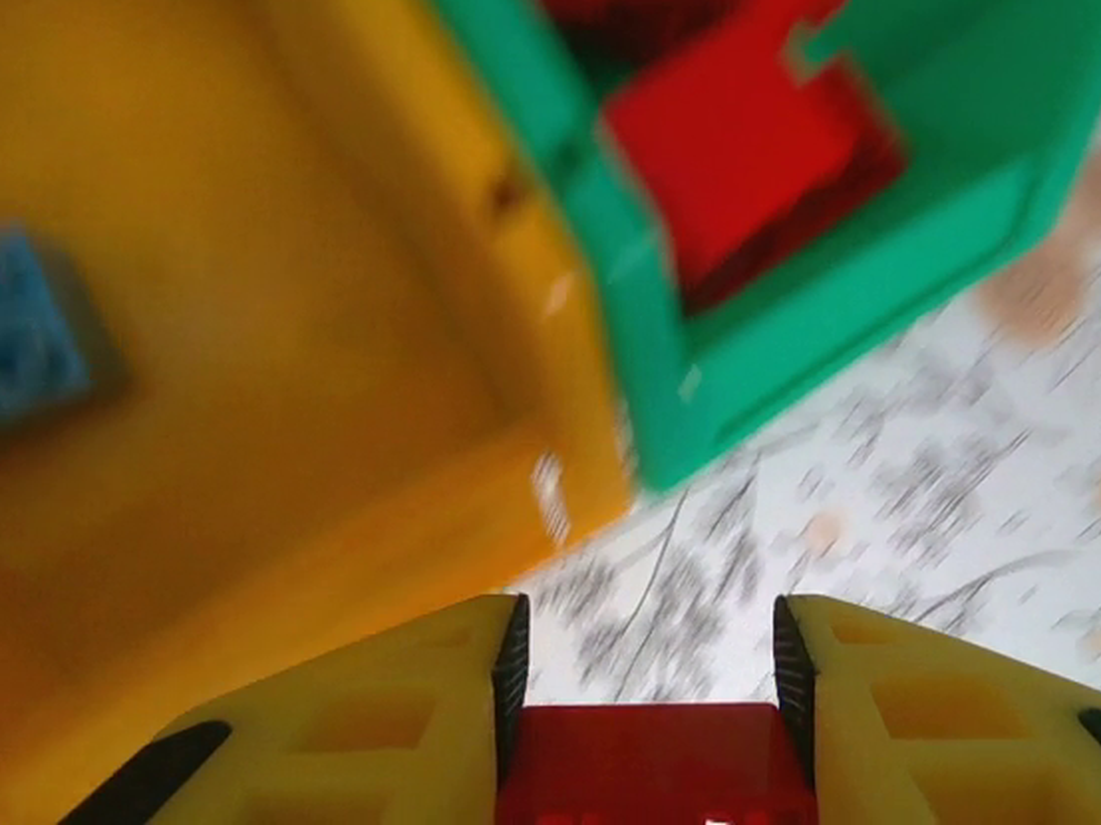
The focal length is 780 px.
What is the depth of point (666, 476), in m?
0.148
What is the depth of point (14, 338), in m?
0.136
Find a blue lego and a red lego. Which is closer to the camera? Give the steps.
Blue lego: pixel (30, 348), depth ≈ 13.6 cm
Red lego: pixel (650, 770), depth ≈ 7.0 cm
Comparison: 7.0 < 13.6
Closer: red lego
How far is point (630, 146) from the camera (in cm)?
12.9
